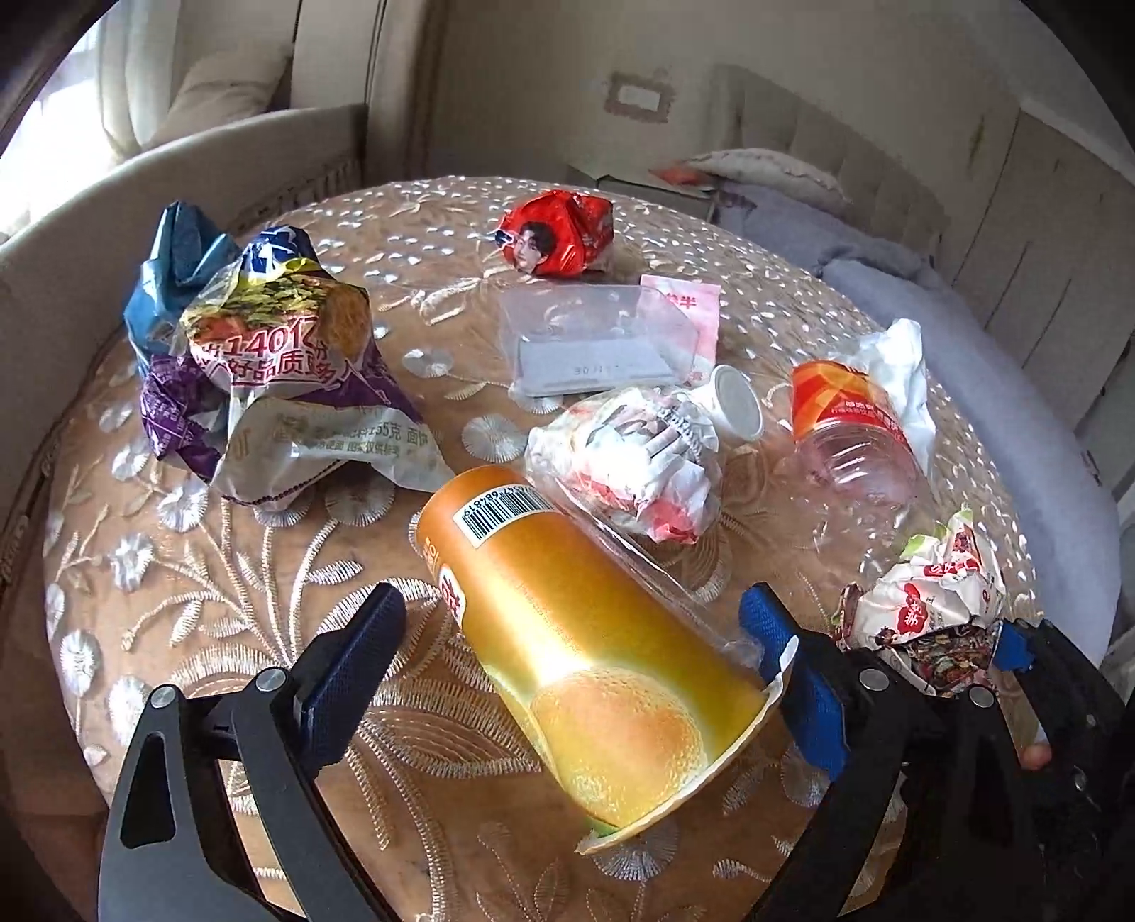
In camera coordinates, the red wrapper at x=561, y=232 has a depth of 241 mm.
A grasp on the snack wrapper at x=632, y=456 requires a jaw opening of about 53 mm.
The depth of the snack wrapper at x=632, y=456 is 104 mm.
